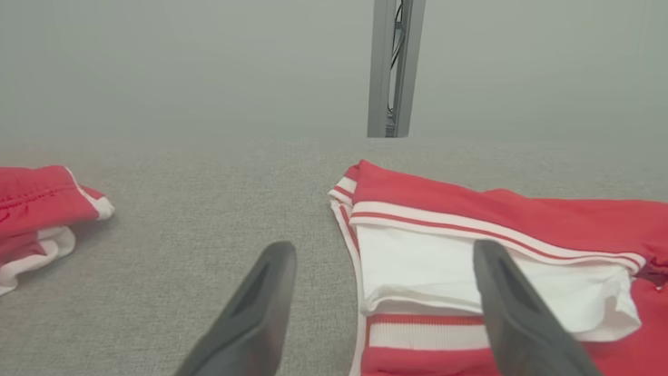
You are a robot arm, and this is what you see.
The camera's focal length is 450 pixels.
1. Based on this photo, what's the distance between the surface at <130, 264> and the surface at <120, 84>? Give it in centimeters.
Close to 51.0 cm.
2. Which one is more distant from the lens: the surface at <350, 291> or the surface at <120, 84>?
The surface at <120, 84> is more distant.
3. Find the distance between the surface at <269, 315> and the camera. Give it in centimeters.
Close to 8.1 cm.
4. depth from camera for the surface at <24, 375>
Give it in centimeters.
Around 19.6 cm.
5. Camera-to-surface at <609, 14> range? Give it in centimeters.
It's about 64.4 cm away.
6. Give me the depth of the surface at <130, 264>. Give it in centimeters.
Looks like 25.6 cm.
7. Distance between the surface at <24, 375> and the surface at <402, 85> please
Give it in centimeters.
roughly 61.5 cm
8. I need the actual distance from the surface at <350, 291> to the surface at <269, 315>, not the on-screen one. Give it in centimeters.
Straight line: 15.7 cm.
